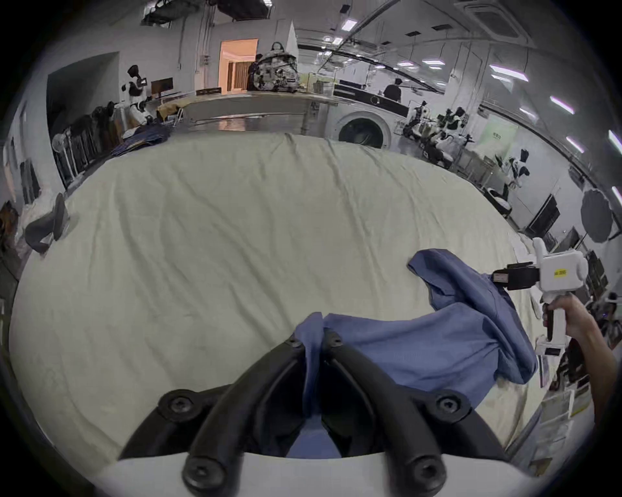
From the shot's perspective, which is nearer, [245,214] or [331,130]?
[245,214]

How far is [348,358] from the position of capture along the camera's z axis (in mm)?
75

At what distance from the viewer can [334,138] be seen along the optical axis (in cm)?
119.1

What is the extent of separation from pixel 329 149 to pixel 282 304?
0.582 metres

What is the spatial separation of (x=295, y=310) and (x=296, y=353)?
132 millimetres

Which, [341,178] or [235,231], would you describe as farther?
[341,178]

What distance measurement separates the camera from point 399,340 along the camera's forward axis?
160 millimetres

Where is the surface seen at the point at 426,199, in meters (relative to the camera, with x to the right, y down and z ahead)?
(0.345, -0.148, 0.473)

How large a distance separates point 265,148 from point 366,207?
0.373m

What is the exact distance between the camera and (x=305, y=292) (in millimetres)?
230

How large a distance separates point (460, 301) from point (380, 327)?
0.187 meters

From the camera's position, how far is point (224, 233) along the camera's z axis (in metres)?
0.262

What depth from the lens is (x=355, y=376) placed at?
0.065m

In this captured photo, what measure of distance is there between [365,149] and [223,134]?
23.20 inches

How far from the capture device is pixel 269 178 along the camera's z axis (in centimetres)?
38.9

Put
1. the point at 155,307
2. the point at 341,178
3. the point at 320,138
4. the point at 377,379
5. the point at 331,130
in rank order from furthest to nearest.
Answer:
the point at 331,130 > the point at 320,138 > the point at 341,178 > the point at 155,307 > the point at 377,379

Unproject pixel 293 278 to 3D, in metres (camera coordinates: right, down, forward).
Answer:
(-0.023, 0.039, 0.238)

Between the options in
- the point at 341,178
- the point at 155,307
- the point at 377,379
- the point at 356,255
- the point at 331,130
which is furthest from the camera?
the point at 331,130

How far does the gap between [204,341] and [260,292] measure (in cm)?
8.9

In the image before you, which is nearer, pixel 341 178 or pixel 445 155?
pixel 341 178

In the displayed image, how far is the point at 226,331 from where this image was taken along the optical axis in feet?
0.576

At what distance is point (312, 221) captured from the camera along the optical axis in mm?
317

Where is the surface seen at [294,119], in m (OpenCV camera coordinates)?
(-0.111, -0.884, 1.052)
